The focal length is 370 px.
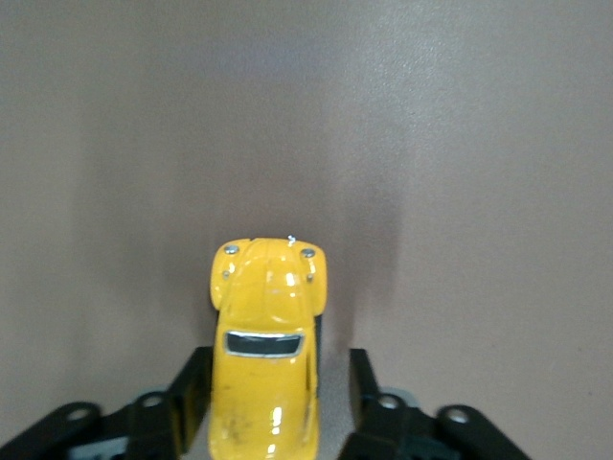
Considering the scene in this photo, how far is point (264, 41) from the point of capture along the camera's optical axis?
6.25 inches

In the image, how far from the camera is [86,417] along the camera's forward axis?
10.5 cm

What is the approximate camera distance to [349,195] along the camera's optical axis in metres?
0.164

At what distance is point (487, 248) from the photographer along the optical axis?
167mm

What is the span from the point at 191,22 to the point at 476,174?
0.141 meters

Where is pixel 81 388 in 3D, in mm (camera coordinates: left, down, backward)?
(103, 71, -166)

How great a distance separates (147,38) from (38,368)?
6.03 inches

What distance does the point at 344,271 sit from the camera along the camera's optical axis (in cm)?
16.6

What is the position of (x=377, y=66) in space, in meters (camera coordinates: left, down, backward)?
(-0.030, -0.072, -0.161)

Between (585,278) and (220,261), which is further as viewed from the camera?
(585,278)

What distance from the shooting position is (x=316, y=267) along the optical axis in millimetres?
141

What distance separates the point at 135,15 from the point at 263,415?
0.168m

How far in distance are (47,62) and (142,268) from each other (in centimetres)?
9.7

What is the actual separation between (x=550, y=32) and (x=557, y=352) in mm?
145

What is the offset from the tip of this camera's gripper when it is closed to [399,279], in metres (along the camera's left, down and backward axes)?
(-0.052, -0.038, -0.003)

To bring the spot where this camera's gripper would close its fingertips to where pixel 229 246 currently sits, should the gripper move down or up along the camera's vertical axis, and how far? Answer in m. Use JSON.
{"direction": "up", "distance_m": 0.054}

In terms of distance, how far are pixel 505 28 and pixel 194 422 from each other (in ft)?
0.667

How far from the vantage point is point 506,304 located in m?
0.169

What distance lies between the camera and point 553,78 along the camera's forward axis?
0.163m

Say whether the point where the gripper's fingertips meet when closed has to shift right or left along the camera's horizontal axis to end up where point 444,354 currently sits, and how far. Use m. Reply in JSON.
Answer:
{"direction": "right", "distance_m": 0.073}

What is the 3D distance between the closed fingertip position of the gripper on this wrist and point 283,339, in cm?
4.2

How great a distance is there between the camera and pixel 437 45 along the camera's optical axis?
0.528 feet

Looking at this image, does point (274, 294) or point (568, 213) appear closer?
point (274, 294)

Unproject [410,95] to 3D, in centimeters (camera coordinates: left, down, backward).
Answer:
(-4.4, -6.0, -16.2)

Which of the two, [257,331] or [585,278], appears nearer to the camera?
[257,331]
